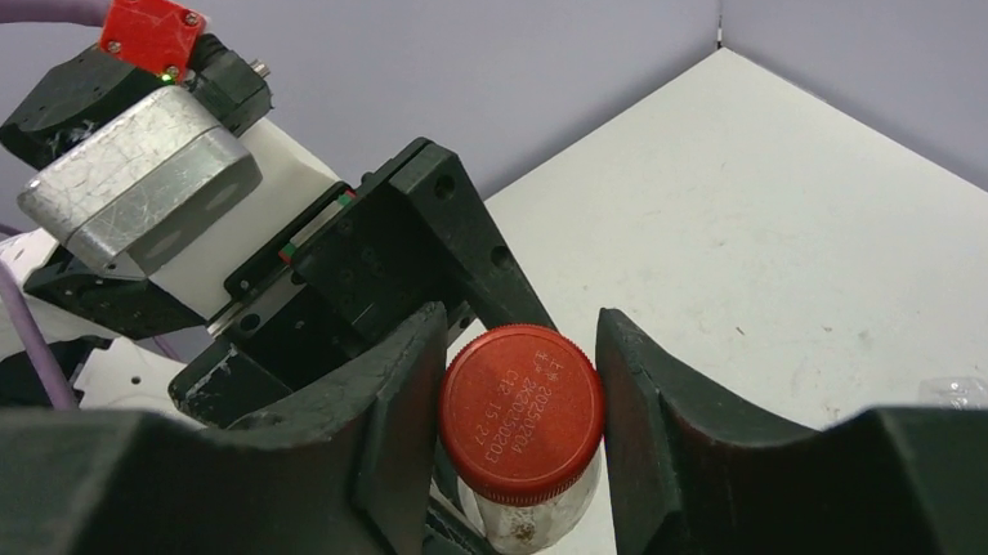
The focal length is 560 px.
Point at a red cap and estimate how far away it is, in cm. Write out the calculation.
Pixel: (522, 393)
Edge pixels: (521, 325), (521, 505)
Size in pixels = 505 - 325 = 180 px
Actual size: about 3.8 cm
Distance = focal length * actual size / size in pixels = 560 * 3.8 / 180 = 11.8 cm
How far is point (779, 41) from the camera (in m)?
0.830
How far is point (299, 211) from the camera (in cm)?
17.9
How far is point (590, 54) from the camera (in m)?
0.807
